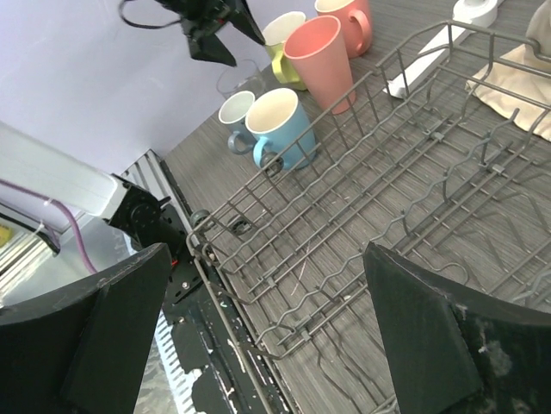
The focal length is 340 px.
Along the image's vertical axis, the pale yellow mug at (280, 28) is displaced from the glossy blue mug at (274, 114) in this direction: up.
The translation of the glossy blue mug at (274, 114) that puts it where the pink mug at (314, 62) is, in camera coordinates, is 2.2 inches right, 2.3 inches up and 1.6 inches back.
